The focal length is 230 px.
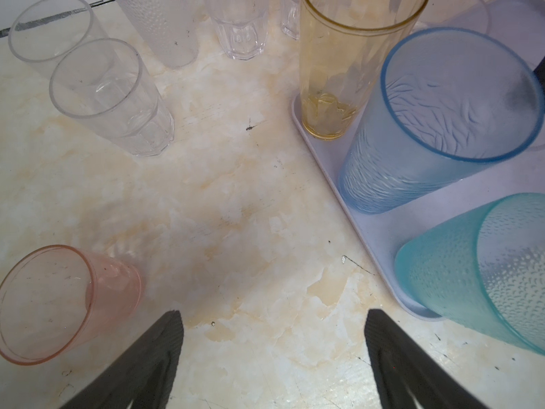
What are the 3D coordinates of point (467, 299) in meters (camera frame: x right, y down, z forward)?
(0.110, 0.050, 0.131)

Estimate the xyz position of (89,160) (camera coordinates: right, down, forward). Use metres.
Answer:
(-0.227, -0.052, 0.280)

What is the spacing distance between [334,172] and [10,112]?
43.6 centimetres

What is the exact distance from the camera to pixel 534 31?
30.1 centimetres

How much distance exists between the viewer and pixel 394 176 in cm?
14.9

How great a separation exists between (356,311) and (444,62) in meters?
0.20

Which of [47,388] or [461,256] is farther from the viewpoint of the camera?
[47,388]

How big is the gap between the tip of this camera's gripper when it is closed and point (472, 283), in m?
0.11

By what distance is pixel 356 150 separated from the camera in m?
0.18

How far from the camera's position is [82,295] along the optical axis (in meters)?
0.24

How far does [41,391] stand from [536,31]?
2.272 feet

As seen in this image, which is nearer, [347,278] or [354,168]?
[354,168]

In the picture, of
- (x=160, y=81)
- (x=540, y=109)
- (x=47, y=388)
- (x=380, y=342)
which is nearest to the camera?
(x=380, y=342)

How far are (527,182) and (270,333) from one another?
0.31m

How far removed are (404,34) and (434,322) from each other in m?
0.23

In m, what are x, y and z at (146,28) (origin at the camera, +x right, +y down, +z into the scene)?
(-0.142, -0.185, 0.249)

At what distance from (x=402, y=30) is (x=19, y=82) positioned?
47.8 cm

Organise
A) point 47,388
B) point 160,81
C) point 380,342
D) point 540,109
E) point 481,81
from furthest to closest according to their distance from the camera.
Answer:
point 160,81 > point 47,388 > point 481,81 > point 540,109 > point 380,342

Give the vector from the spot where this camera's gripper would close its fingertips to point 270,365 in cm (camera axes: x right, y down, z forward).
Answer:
(-0.1, 9.2, 12.2)

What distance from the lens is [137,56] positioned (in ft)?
0.68

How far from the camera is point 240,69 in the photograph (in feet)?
1.01

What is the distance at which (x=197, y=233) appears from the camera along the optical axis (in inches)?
9.90

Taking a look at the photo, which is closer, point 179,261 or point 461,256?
point 461,256

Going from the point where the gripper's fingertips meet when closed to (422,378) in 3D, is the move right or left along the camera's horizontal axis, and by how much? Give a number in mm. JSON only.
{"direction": "right", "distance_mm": 41}

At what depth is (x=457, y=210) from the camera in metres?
0.24

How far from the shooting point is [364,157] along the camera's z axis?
0.17 meters

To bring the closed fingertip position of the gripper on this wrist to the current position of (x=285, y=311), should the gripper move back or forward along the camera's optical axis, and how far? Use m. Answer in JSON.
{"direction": "forward", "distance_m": 0.132}
